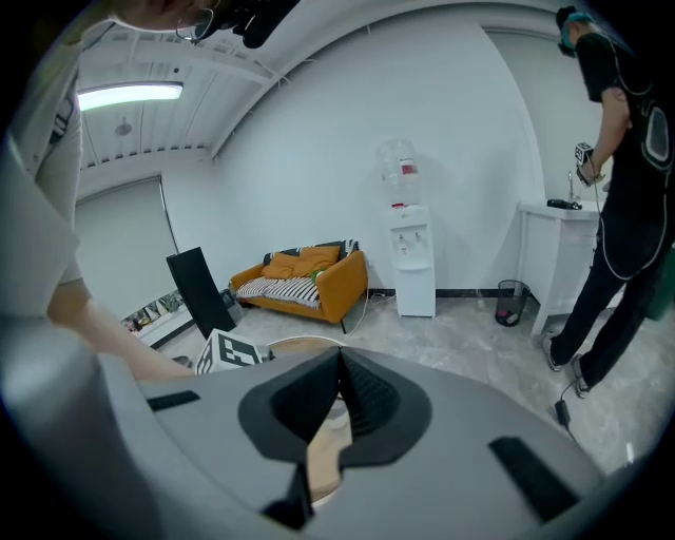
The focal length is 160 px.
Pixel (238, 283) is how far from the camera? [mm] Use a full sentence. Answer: Along the camera's viewing axis, pixel (238, 283) is 2140 mm out.
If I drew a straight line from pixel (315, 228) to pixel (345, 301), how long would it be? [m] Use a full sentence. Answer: The estimated distance from pixel (345, 301) to pixel (315, 228) is 0.958 m.
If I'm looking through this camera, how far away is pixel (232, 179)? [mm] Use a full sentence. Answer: In camera coordinates, pixel (232, 179) has a depth of 2328 mm.
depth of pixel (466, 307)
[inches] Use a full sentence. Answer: The range from the camera to pixel (466, 307) is 46.1 in.
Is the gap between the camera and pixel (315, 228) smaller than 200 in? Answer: yep
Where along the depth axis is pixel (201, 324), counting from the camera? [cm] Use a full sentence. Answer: The range from the camera to pixel (201, 324) is 151.9 cm.
